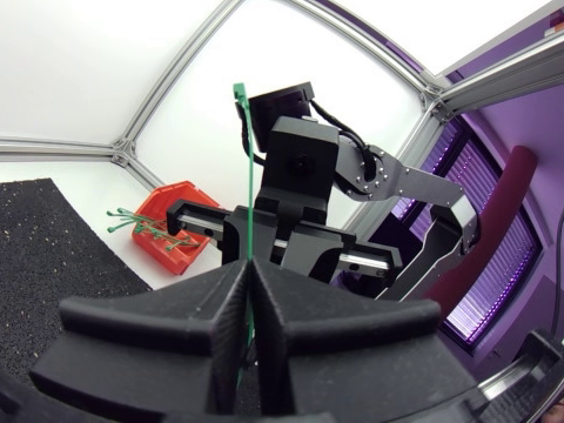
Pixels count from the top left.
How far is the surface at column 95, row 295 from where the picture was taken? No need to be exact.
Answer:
293 mm
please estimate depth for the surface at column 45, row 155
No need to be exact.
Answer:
414 mm
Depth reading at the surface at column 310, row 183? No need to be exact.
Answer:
169 mm
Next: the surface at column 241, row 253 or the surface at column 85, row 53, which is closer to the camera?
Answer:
the surface at column 241, row 253
